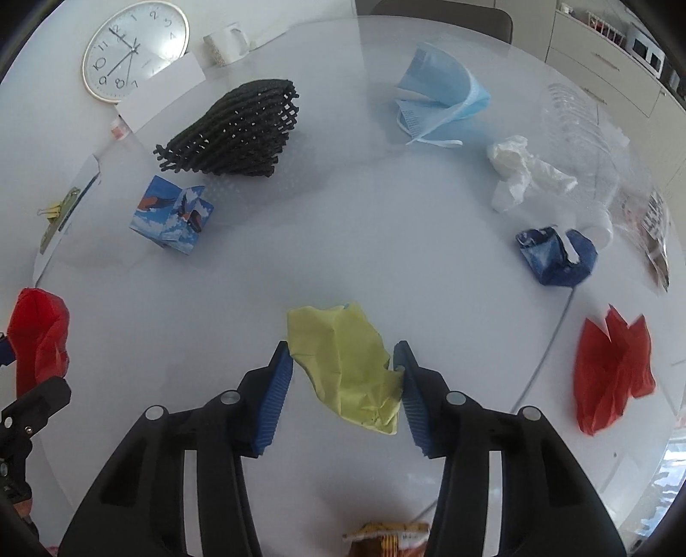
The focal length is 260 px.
(1) How much distance lies between the dark blue wad at (x=557, y=257) and the spot at (x=266, y=243), point to point? No need to be exact.
Solution: Approx. 202mm
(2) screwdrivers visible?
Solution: Nope
(3) The spot at (x=570, y=297) vs the crumpled yellow paper: is the first one farther from the camera?
Solution: Yep
(4) At which pixel can you see a folded blue printed paper, and how far away, in millimeters?
Solution: (x=171, y=219), 173mm
(5) Tell me the distance from the viewpoint to the spot at (x=261, y=321). No need to be exact.
Solution: Approx. 160mm
(6) The spot at (x=277, y=470) is how far from the spot at (x=373, y=168)? No need to be exact.
Solution: Approx. 223mm
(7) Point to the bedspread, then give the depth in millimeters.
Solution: Not found
(8) What's the as-the-crow-flies distance from the white table at (x=386, y=214) to the spot at (x=406, y=241)? No need to be exact.
Solution: Approx. 25mm
